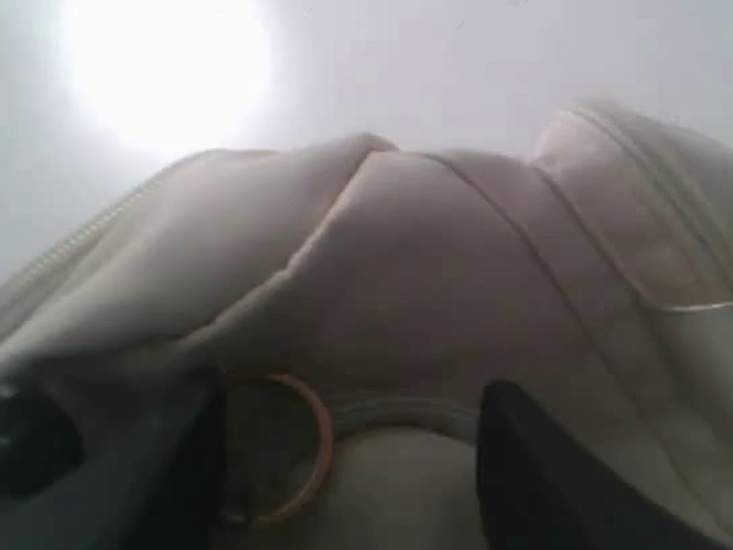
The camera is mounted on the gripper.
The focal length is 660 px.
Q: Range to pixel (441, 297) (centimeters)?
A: Roughly 12.1 centimetres from the viewpoint.
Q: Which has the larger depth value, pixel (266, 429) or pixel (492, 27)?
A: Pixel (492, 27) is deeper.
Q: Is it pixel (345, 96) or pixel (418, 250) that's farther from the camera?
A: Farther: pixel (345, 96)
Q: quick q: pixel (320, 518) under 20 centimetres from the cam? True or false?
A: true
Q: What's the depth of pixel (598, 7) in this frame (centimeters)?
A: I'd estimate 42.0 centimetres.
